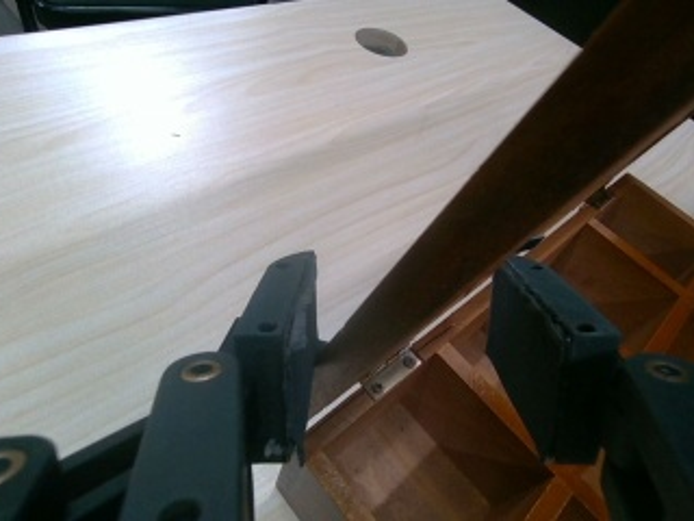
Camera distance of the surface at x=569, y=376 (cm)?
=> 7.0 centimeters
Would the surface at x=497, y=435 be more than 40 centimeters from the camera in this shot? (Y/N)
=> N
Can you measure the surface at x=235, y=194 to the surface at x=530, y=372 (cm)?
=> 22.0 centimeters
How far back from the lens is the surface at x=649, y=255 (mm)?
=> 257 millimeters
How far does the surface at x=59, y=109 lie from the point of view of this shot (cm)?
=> 28.3 centimeters
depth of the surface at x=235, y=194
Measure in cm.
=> 27.1 centimeters
